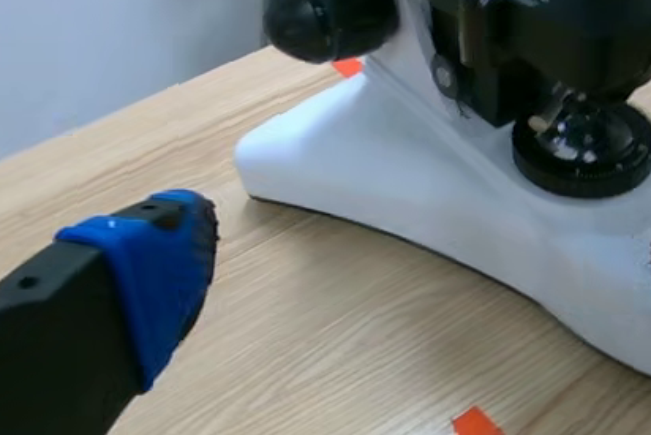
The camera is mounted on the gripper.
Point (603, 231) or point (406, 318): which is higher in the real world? point (603, 231)
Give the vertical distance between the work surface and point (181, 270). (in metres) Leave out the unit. 0.192
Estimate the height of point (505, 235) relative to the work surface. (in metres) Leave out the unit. 0.053
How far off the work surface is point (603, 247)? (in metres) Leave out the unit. 0.062
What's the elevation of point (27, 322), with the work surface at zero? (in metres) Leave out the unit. 0.214
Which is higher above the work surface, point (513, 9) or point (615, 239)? point (513, 9)
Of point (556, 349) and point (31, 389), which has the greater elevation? point (31, 389)
